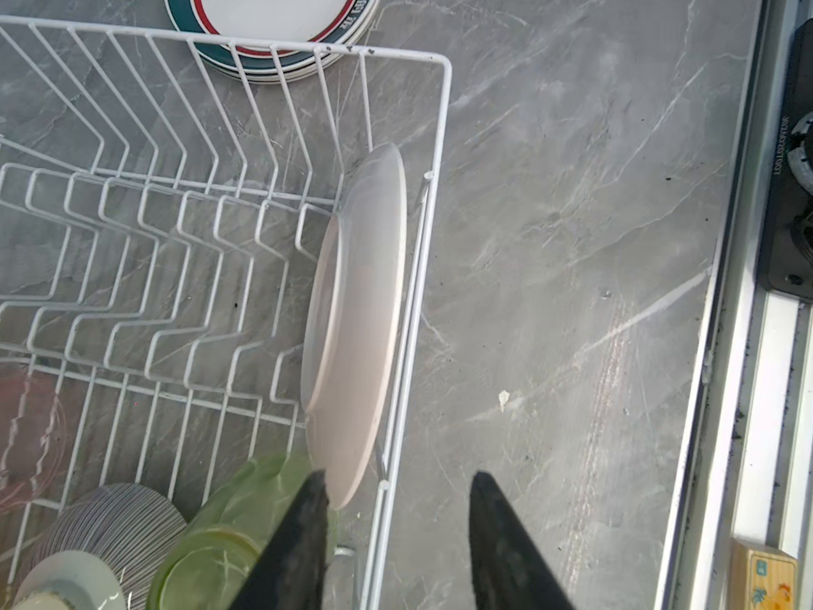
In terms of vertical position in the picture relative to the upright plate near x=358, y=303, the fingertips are further down.
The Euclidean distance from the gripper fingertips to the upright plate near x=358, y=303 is 9 centimeters.
